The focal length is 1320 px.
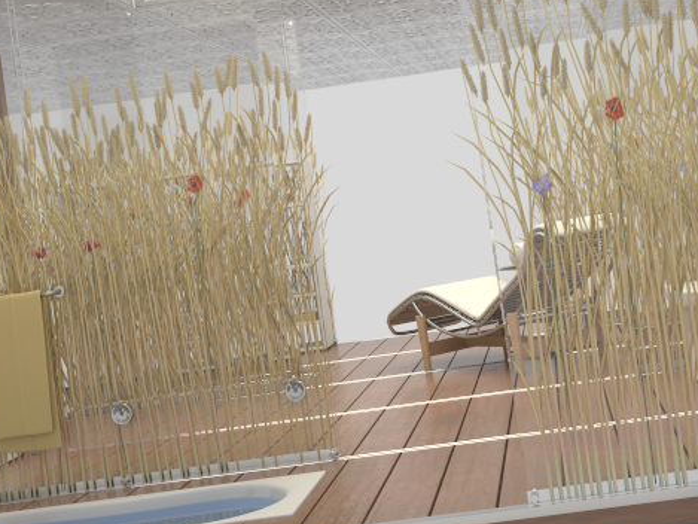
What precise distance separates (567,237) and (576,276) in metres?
0.12

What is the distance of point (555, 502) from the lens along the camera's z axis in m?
4.16

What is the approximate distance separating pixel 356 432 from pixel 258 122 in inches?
61.9

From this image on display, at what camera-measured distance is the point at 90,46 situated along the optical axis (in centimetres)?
560

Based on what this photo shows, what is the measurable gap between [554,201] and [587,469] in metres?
0.85

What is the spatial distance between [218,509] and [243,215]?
1.19 m

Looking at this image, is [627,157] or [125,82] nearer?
[627,157]

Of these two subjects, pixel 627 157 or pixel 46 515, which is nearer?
pixel 627 157

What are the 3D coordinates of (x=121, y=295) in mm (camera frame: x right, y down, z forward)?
(-938, 133, 5632)

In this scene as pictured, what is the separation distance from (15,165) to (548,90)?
2557 mm

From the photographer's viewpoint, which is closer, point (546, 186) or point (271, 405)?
point (546, 186)

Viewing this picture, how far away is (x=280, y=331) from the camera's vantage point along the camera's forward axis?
5.54 m

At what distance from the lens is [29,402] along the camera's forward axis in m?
5.63

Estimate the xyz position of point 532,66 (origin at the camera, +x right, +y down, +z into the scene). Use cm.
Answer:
(58, -62, 410)

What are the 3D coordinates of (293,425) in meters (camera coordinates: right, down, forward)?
(-0.22, 0.67, 5.55)

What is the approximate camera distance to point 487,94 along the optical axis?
4128mm

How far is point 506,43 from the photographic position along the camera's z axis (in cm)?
411

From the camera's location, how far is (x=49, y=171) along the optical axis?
565cm

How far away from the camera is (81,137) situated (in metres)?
5.63

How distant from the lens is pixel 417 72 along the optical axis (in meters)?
17.6

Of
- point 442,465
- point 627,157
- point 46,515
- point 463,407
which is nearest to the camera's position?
point 627,157

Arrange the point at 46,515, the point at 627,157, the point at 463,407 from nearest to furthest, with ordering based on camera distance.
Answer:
the point at 627,157, the point at 46,515, the point at 463,407

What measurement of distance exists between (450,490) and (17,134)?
242cm
